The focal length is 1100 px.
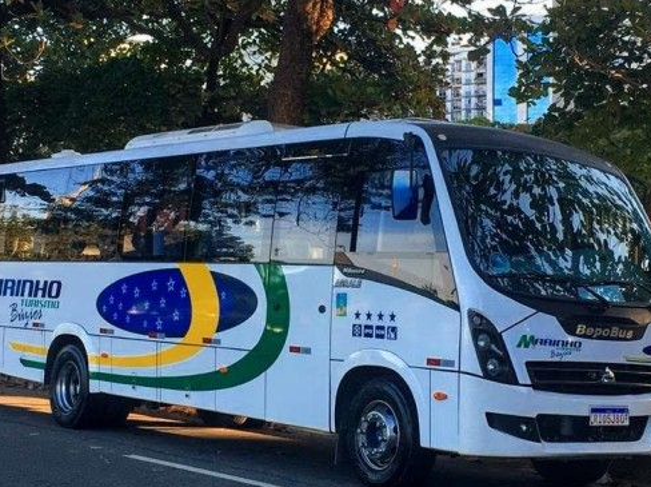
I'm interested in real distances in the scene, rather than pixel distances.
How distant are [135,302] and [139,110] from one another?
9.24 metres

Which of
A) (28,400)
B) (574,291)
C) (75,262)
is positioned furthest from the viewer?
(28,400)

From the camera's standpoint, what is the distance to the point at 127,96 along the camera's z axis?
68.0 ft

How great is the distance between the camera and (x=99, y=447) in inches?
452

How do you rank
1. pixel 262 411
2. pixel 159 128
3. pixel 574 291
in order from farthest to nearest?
pixel 159 128 → pixel 262 411 → pixel 574 291

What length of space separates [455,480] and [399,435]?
1510 mm

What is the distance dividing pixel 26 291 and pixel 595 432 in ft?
26.6

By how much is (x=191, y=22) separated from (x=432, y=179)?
1184 centimetres

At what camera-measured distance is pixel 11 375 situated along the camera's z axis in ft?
46.6

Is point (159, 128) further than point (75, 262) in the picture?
Yes

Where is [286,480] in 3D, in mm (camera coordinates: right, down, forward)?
(-348, 2101, 9713)

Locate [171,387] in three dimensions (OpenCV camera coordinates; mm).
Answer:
(-1633, 1526, 11631)

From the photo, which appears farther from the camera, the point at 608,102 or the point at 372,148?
the point at 608,102

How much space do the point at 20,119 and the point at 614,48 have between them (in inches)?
508

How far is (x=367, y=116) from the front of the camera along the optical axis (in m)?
20.5

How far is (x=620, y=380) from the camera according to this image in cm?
880

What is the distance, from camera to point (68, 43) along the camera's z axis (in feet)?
57.8

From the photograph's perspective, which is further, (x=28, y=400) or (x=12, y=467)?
(x=28, y=400)

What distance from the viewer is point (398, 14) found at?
1303 cm

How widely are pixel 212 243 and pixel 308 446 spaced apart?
2.74m

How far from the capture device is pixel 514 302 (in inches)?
332

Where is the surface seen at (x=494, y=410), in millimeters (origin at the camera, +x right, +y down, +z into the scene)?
(1274, 1259, 8303)

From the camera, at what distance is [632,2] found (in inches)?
525
